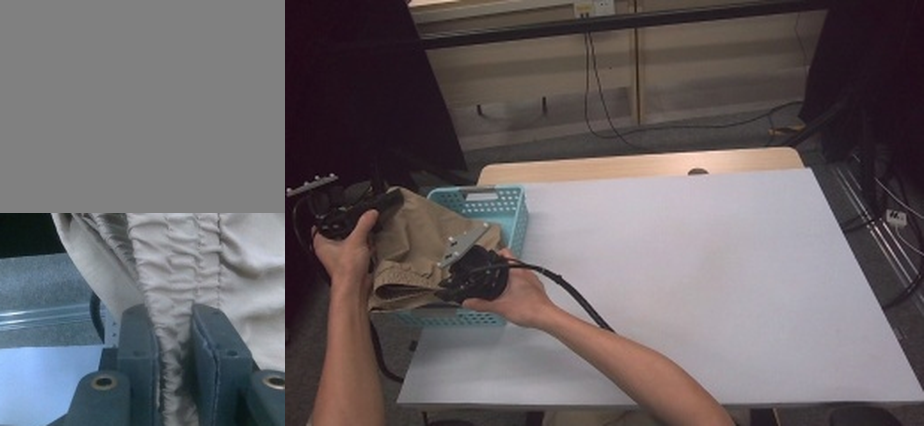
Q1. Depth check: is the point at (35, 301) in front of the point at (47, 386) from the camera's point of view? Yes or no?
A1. No.

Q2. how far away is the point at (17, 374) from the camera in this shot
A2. 227 mm.

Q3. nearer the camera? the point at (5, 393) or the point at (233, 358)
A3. The point at (233, 358).

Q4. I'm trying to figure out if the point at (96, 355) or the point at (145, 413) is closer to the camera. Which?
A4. The point at (145, 413).

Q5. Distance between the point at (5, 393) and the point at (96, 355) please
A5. 66 mm.

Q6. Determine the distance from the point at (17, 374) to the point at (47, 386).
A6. 24 mm.

